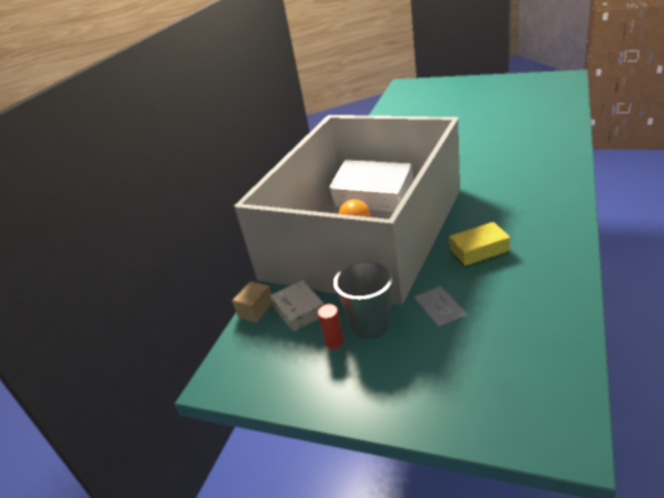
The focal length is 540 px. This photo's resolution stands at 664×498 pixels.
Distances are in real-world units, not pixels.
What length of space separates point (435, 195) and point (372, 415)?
462 millimetres

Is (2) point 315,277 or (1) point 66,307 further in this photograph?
(1) point 66,307

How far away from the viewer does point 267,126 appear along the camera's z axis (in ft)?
5.946

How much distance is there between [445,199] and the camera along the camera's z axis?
3.666ft

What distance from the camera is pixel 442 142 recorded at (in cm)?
104.4

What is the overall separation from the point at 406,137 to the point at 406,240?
360mm

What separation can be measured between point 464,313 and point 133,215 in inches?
30.66

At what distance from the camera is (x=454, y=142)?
112.5cm

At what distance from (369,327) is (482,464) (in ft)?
0.888

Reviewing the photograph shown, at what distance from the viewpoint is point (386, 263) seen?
0.899 meters

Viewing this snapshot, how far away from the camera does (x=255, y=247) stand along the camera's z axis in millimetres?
1014

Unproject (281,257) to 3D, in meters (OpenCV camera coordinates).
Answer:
(-0.093, 0.015, 1.001)

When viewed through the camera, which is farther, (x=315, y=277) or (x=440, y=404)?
(x=315, y=277)

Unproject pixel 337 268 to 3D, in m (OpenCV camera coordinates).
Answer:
(0.010, 0.034, 0.955)

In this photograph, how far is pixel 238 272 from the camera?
66.69 inches

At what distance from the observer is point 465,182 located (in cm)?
124.2
